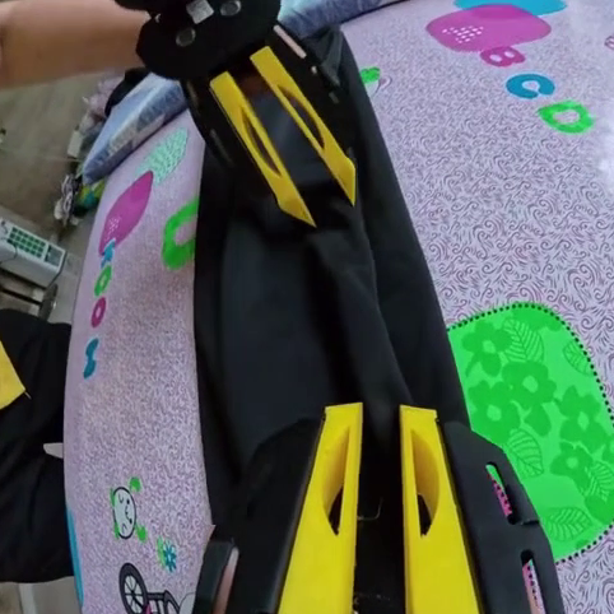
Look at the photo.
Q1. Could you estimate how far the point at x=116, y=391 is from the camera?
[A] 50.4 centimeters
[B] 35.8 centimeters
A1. [B]

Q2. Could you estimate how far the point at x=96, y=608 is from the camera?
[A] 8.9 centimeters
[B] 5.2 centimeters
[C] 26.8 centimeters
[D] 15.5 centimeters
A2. [C]

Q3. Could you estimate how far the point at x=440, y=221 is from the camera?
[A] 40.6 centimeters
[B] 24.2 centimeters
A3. [B]

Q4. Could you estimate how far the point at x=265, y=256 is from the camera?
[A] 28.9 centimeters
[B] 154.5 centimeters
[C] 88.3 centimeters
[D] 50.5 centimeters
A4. [A]

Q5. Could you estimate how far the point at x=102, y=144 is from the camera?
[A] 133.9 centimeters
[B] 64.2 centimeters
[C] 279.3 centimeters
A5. [B]

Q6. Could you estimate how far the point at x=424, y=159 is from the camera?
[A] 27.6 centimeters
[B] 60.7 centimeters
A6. [A]

